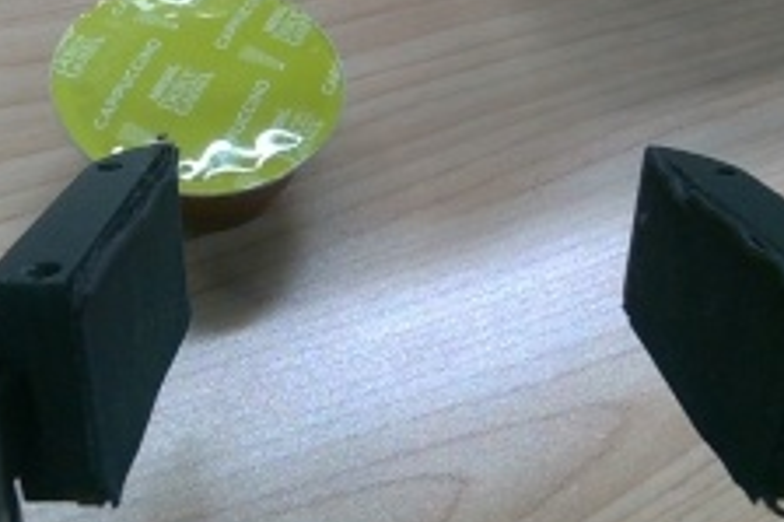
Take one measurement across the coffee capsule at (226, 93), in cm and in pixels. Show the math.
Real size ≈ 5.3 cm
Endpoints: (67, 30), (327, 133)
Size in the image = √((327 − 67)² + (133 − 30)²) = 280 px
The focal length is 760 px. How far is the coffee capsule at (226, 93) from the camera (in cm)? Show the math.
Depth = focal length × real size ÷ size in the image = 760 × 5.3 ÷ 280 = 14.4 cm
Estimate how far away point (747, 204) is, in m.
0.088
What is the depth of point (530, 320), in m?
0.165
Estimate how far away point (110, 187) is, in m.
0.092
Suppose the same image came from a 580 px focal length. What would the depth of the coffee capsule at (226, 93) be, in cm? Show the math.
Depth = focal length × real size ÷ size in the image = 580 × 5.3 ÷ 280 = 11.0 cm
